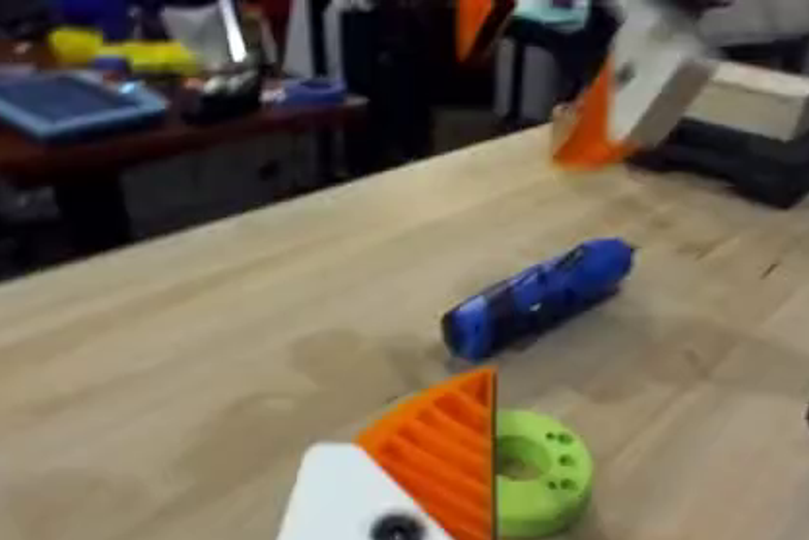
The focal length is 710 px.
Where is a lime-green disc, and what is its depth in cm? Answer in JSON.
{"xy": [540, 472], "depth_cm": 41.1}
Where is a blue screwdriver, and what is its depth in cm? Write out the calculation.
Pixel: (536, 298)
Opposite edges: (526, 268), (554, 325)
Size in the image = sqrt((554 - 526)^2 + (325 - 268)^2) = 64 px
True size ≈ 5.0 cm
Distance = focal length * true size / size in the image = 710 * 5.0 / 64 = 55.5 cm
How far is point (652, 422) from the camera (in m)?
0.468
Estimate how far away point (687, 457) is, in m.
0.443
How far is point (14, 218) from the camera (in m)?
2.067
